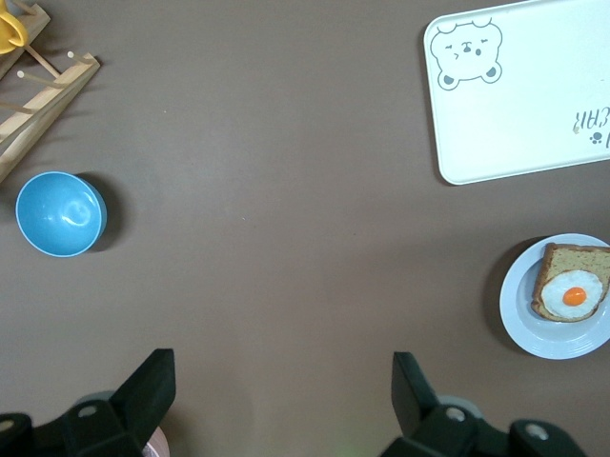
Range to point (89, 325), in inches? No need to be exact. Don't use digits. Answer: twenty-six inches
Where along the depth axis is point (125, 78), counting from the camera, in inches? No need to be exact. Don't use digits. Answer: twenty-three inches
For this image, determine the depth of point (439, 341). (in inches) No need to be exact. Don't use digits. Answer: twenty-six inches
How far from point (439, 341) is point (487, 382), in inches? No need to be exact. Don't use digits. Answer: five inches
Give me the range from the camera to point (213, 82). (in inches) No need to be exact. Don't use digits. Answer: twenty-four inches
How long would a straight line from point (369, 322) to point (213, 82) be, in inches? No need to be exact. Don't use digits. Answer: nineteen inches
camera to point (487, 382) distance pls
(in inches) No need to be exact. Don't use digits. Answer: twenty-seven inches
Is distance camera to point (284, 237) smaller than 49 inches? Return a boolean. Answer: true
